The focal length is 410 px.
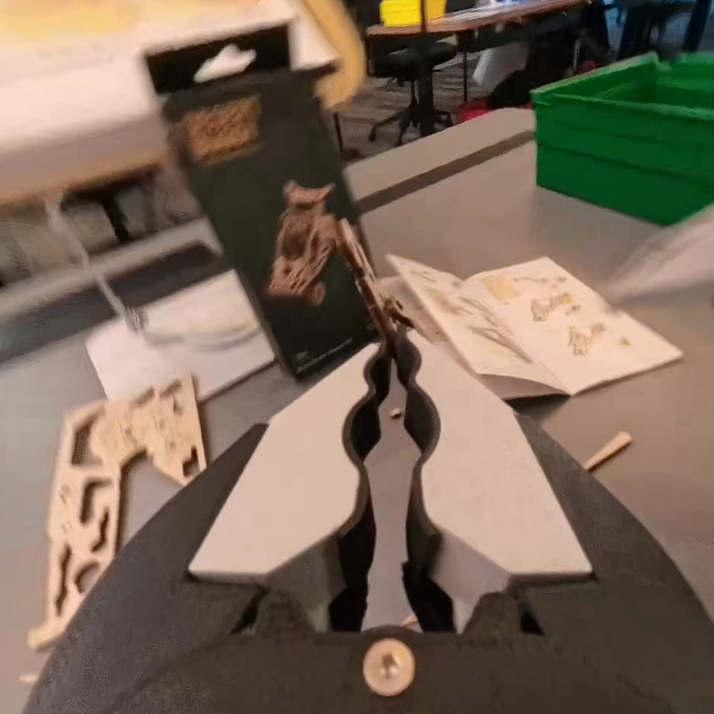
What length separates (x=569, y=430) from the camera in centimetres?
24.2

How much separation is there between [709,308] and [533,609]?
35.9 cm

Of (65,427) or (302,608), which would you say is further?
(65,427)

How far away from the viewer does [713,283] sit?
10.4 centimetres

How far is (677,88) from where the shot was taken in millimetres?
505

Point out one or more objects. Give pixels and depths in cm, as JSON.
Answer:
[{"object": "dark box", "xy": [267, 232], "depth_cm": 27.3}, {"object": "bench", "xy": [643, 502], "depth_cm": 20.0}]

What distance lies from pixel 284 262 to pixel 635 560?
10.18 inches

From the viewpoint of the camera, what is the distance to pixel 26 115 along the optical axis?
247 mm

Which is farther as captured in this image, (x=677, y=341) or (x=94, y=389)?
(x=94, y=389)

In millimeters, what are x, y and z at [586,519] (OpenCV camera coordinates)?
(40, 28, 66)

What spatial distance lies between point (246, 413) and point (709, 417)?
0.990 feet

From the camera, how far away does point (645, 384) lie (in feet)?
0.846

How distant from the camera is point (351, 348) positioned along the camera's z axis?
0.329m

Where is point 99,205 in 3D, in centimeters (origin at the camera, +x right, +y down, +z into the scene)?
(-101.4, -60.0, 178.3)

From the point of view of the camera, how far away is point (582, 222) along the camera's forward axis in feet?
1.430

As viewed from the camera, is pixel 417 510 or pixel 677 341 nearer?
pixel 417 510

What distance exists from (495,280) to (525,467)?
0.324 m

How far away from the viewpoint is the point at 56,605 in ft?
0.701
